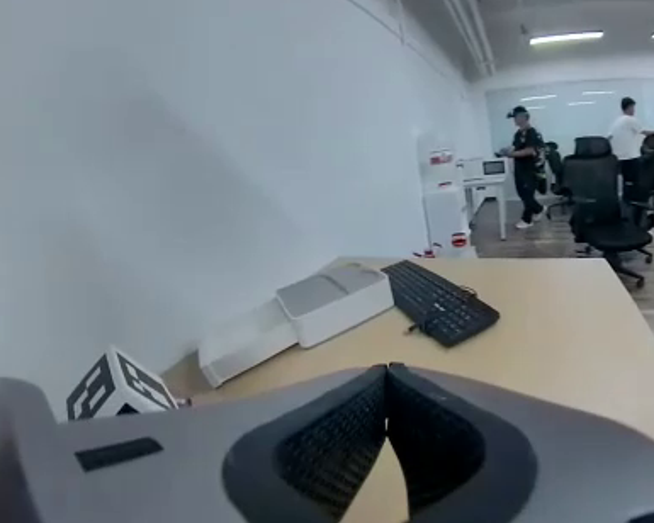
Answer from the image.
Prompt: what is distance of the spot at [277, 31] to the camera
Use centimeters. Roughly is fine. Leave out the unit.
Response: 79

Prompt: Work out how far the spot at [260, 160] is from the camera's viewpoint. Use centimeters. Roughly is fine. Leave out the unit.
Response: 82

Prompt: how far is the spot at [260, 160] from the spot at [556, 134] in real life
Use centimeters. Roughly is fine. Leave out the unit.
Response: 513

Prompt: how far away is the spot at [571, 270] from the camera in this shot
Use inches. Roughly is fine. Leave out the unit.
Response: 20

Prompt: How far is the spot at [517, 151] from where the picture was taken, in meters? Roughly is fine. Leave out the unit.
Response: 2.54

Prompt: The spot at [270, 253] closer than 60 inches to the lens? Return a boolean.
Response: True

